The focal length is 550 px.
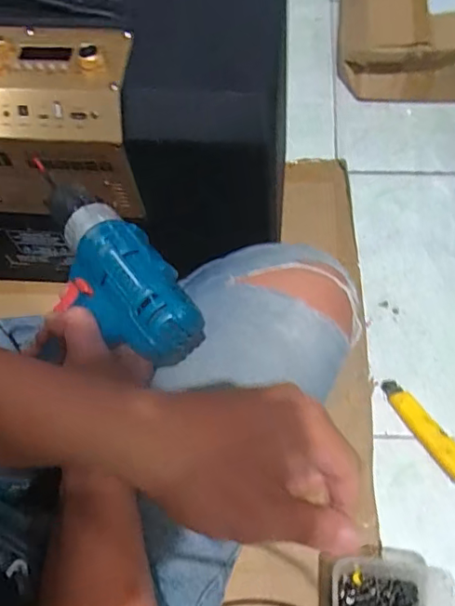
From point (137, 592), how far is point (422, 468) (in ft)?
1.39

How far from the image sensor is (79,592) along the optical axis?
32.4 centimetres

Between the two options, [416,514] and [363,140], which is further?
[363,140]

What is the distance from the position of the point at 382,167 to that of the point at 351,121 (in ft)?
0.34

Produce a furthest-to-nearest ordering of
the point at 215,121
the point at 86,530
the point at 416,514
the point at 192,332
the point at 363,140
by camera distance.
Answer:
the point at 363,140
the point at 416,514
the point at 215,121
the point at 192,332
the point at 86,530

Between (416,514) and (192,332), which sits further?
(416,514)

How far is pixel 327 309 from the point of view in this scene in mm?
522

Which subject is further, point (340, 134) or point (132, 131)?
point (340, 134)

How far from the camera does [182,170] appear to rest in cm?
54.0

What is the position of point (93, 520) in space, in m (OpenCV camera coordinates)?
(-0.084, 0.137, 0.347)

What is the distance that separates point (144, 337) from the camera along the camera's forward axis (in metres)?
0.38

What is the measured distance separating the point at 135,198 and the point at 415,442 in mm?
432

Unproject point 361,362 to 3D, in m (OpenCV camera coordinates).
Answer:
(0.170, 0.076, 0.682)

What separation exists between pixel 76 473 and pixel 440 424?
0.47 meters

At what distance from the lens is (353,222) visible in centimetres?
78.7

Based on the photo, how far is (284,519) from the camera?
256mm

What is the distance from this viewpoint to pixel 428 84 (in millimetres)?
872

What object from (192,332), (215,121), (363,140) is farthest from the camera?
(363,140)

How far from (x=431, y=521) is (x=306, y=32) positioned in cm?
83.5

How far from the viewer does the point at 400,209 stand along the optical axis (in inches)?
31.66

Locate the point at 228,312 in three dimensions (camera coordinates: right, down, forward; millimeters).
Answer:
(1, 9, 481)

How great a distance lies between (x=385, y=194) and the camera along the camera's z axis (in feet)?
2.68

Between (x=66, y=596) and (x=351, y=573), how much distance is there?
340 mm
